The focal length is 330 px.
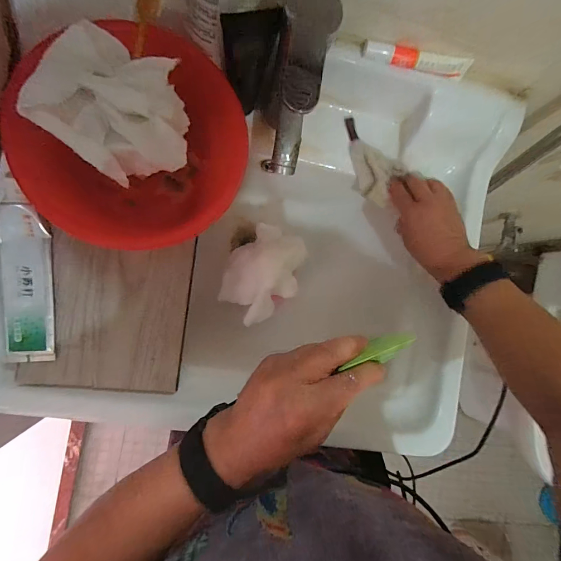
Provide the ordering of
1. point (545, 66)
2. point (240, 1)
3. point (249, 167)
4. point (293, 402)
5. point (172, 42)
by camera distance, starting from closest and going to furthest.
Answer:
point (293, 402), point (240, 1), point (172, 42), point (545, 66), point (249, 167)

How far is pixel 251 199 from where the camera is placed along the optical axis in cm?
54.2

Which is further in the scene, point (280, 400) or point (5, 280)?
point (5, 280)

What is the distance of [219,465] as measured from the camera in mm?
241

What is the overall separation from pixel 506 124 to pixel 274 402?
1.493ft

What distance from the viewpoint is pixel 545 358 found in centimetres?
30.1

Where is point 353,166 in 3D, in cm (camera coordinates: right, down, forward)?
(10.3, -16.1, 46.6)

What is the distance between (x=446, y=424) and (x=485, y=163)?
352 millimetres

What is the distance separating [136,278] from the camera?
1.267 ft

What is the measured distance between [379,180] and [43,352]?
46.2cm

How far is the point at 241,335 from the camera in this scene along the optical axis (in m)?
0.497

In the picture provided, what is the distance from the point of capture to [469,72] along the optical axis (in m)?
0.392

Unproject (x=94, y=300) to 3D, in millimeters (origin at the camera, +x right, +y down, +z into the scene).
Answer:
(-212, 23, 377)

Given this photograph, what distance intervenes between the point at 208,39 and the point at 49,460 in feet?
6.943

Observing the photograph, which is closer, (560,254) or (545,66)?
(545,66)

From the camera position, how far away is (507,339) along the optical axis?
328 mm

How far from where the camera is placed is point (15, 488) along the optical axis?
1.573m

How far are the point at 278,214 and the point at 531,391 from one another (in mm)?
400

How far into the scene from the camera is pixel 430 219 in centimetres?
40.6

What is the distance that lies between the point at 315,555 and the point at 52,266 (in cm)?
36.9

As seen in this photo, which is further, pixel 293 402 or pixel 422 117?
pixel 422 117

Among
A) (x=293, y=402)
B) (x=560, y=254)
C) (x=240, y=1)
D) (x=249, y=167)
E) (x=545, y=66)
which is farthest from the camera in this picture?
(x=560, y=254)

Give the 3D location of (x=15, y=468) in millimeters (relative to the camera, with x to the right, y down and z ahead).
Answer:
(-1269, 898, 1583)
